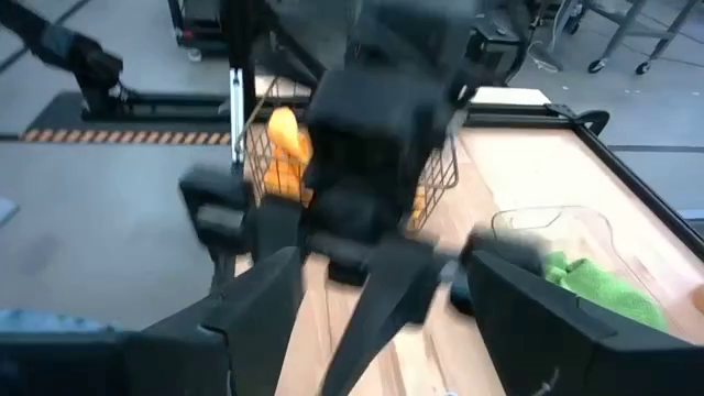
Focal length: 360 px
Break down the path from the hand to the towel near (578, 276) into its three gripper-frame parts.
Answer: 9.6 inches right; 6.6 inches down; 9.9 inches forward
